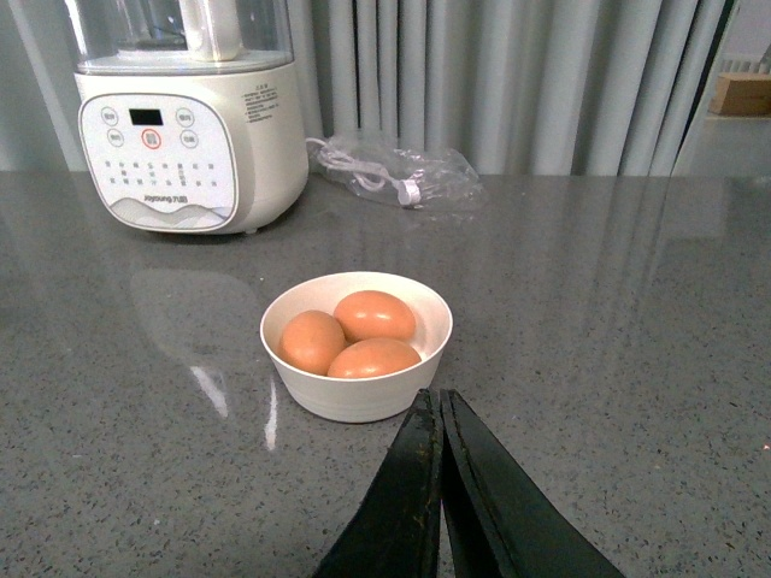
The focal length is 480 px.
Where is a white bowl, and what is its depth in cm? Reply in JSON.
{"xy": [374, 397], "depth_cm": 26.7}
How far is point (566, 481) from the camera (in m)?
0.253
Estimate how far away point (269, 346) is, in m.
0.292
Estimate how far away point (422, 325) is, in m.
0.331
